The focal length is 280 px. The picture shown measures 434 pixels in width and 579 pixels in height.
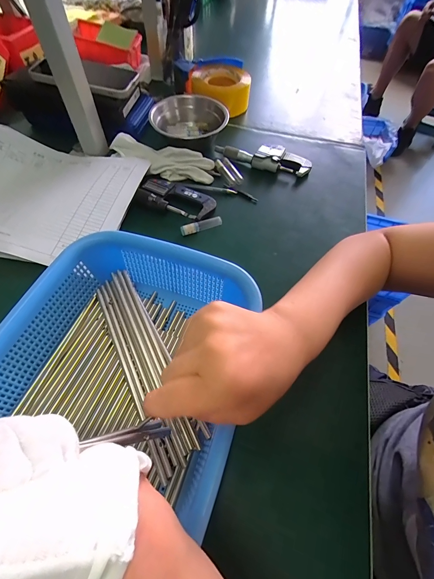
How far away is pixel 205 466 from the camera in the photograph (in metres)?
0.244

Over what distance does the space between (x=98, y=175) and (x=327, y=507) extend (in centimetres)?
48.7

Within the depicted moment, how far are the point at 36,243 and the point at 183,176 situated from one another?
0.230 m

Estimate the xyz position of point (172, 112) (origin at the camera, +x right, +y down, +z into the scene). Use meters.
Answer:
(-0.075, -0.296, 0.461)

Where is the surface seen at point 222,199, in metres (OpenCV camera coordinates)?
(0.008, -0.136, 0.416)

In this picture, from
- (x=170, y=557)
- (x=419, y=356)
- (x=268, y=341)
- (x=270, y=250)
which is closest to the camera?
(x=170, y=557)

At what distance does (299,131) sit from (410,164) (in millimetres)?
1508

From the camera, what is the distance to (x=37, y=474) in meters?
0.113

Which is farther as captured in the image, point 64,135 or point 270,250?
point 64,135

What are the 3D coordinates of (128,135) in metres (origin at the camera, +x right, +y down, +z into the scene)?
(-0.145, -0.253, 0.453)

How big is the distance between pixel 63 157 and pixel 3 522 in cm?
49.6

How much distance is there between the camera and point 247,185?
44.4cm

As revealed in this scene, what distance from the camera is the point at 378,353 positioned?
107.2 cm

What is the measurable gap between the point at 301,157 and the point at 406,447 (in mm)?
426

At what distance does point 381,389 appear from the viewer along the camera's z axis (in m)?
0.385

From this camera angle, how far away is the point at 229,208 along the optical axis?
411mm

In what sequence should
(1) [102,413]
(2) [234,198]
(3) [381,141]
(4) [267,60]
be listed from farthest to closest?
(4) [267,60]
(3) [381,141]
(2) [234,198]
(1) [102,413]

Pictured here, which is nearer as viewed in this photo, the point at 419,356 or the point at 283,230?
the point at 283,230

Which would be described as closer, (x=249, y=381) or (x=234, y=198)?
(x=249, y=381)

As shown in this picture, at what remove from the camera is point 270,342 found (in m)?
0.188

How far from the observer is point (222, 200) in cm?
41.6

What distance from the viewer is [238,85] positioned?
513 mm

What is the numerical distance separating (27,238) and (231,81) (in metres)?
0.467
